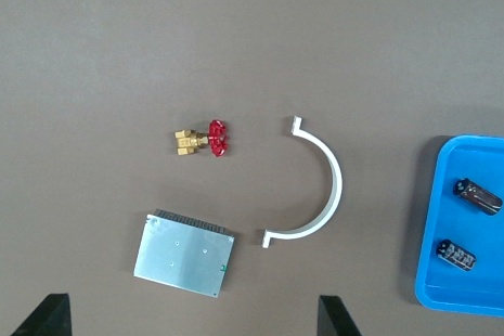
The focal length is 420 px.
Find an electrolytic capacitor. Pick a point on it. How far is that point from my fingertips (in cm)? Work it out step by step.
Where the fingertips would meet: at (193, 318), depth ≈ 16.4 cm
Electrolytic capacitor: at (466, 188), depth ≈ 59.7 cm
Ahead = object depth − fingertip depth = 59.7 − 16.4 = 43.3 cm
Right of the fingertips ≈ 36.3 cm
Down from the fingertips ≈ -2.1 cm
Total distance = √(ahead² + right² + down²) = √(43.3² + 36.3² + (-2.1)²) = 56.5 cm
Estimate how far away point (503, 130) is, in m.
0.608
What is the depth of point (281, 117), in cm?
61.5
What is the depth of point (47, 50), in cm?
61.2
